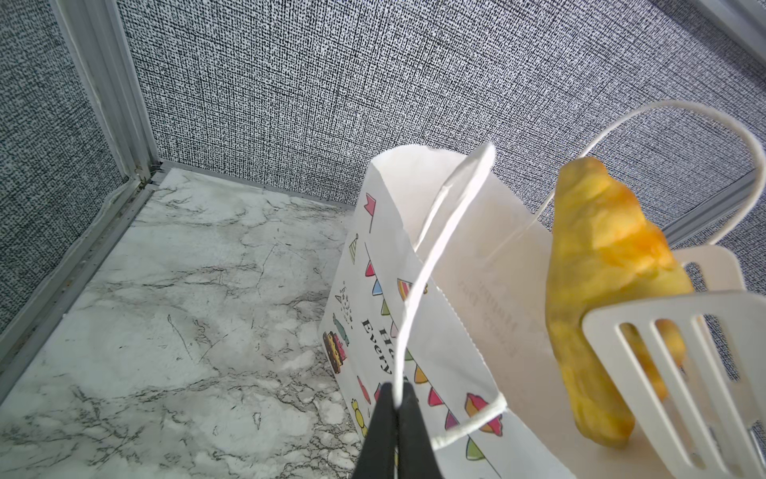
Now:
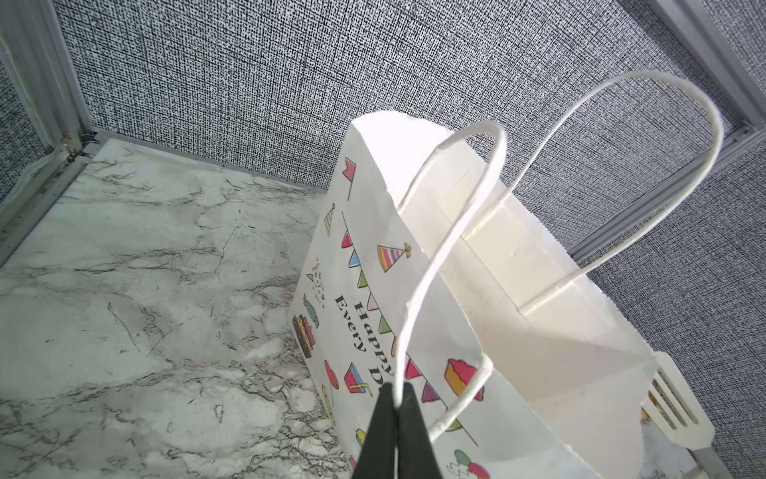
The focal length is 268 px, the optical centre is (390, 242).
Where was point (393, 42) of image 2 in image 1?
[420, 67]
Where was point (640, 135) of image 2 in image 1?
[691, 141]
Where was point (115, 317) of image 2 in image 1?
[173, 327]
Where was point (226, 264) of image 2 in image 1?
[265, 280]
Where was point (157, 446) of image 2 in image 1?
[204, 447]
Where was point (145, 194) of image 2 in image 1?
[199, 216]
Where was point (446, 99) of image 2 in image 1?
[473, 117]
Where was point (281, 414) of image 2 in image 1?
[311, 424]
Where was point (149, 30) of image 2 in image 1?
[206, 74]
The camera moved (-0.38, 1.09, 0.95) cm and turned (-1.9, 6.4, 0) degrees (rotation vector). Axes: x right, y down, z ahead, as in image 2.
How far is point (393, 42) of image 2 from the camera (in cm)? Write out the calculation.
In image 1: (420, 67)
Lens distortion: small, but non-square pixels can throw off triangulation
Depth by eye ~ 37.9 cm
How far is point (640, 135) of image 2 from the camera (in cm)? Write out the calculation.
In image 1: (691, 141)
Lens distortion: small
Corrected for the turn = (691, 141) rotated by (1.9, -6.4, 0) degrees = (634, 142)
Parallax in y = 142 - 135 = 7 px, too small to triangulate
Depth by eye ~ 56.6 cm
